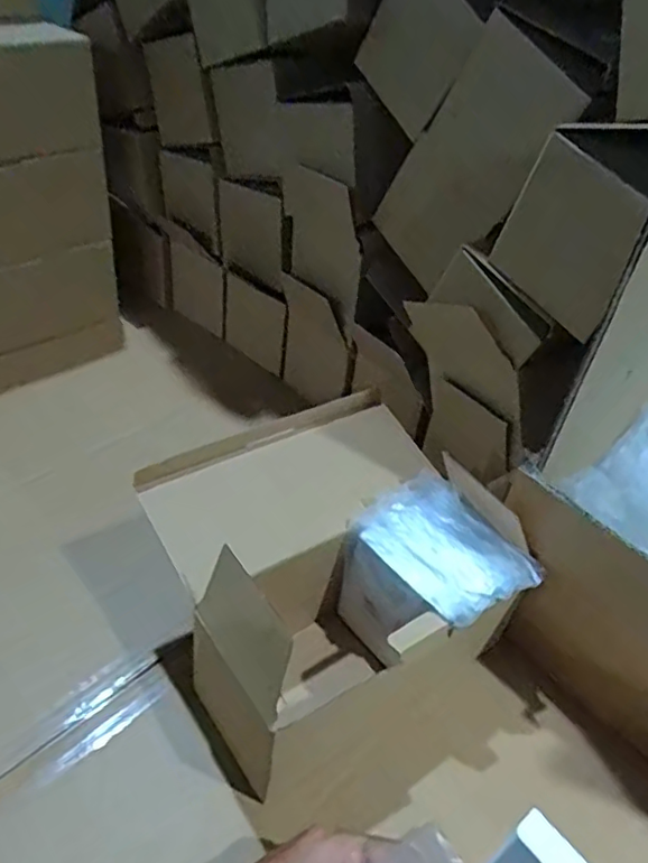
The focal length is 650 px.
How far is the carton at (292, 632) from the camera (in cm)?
45.8
